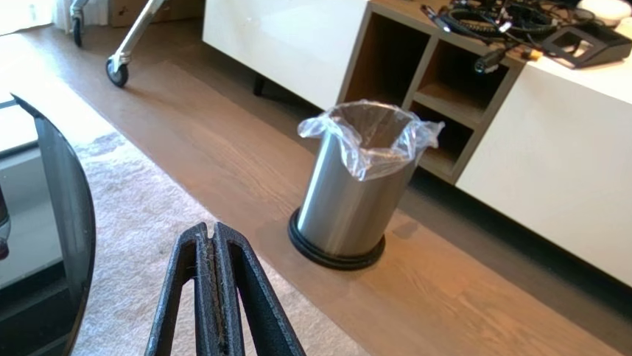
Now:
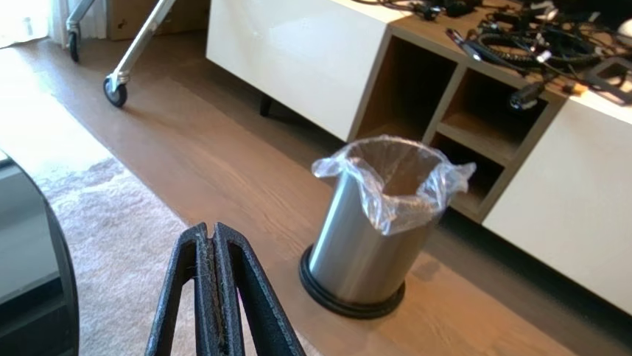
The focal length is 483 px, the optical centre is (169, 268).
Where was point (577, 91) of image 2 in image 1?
[533, 56]
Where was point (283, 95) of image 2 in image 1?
[274, 73]
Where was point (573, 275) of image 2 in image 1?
[535, 227]
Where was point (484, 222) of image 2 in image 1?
[457, 183]
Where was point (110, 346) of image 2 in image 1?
[115, 292]
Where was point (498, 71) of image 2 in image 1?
[465, 41]
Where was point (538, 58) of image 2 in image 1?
[500, 28]
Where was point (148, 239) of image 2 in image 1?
[149, 202]
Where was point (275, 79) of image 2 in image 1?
[267, 59]
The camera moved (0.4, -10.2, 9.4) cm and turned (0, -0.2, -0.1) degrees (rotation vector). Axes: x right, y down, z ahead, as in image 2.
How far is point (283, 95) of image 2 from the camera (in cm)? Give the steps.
In image 1: (274, 73)
Lens distortion: small
With the camera's turn undone = (274, 73) rotated by (0, 0.2, 0.1) degrees = (276, 73)
Parallax in y = 73 - 95 = -22 px
Pixels from centre = 73 - 268 = -195 px
Depth = (focal length * move down - pixels from centre * move ahead) / parallax = (483 * (-10.2) - (-195) * 9.4) / (-22) = (-4926.6 - (-1833)) / (-22) = -3093.6 / (-22) = 140.6 cm
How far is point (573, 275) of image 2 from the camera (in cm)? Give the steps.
In image 1: (535, 227)
Lens distortion: small
With the camera's turn undone = (535, 227) rotated by (0, 0.2, 0.1) degrees = (538, 228)
Parallax in y = 228 - 275 = -47 px
Pixels from centre = 228 - 268 = -40 px
Depth = (focal length * move down - pixels from centre * move ahead) / parallax = (483 * (-10.2) - (-40) * 9.4) / (-47) = (-4926.6 - (-376)) / (-47) = -4550.6 / (-47) = 96.8 cm
